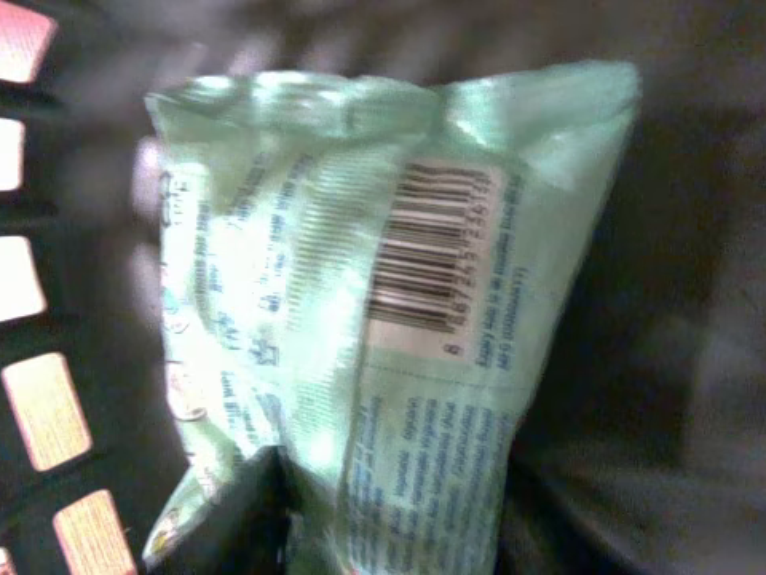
**Where the pale green plastic packet located at (382, 202) currently is, that's where the barcode located at (431, 254) should go; what's the move in the camera's left/right, up/down and forward/back directions? Use mm. Positive means right and up and forward. Return JSON.**
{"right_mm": -7, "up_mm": 7, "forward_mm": 3}

**For grasp planning: is the width of the barcode less than 33 mm? Return JSON.**
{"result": true}

